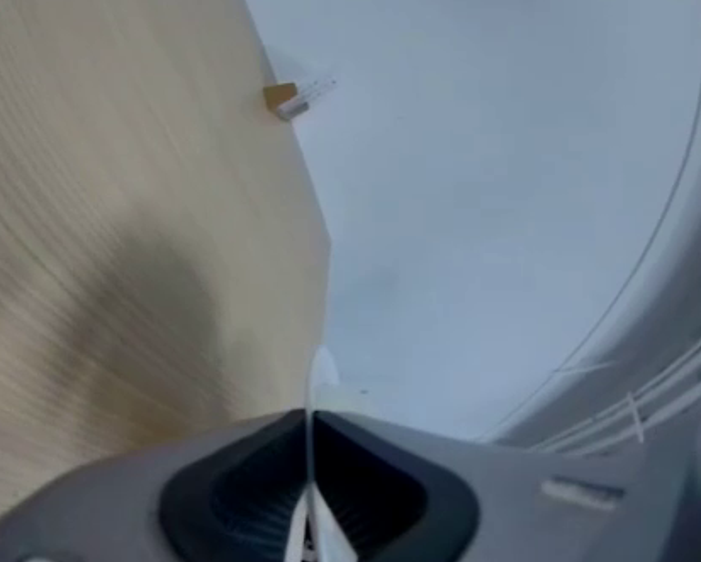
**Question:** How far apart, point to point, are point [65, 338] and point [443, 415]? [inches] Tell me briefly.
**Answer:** Around 112 inches, point to point.

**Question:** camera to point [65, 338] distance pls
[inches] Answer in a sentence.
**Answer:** The camera is 3 inches from point [65, 338].

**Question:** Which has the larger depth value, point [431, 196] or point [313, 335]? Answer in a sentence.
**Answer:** Point [431, 196] is deeper.

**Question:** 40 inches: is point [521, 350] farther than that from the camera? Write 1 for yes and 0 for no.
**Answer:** 1

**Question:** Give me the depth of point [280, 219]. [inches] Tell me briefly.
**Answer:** About 16 inches.

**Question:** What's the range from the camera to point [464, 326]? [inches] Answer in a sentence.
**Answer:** It's roughly 48 inches from the lens.

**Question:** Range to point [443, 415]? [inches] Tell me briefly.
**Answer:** 93 inches from the camera.

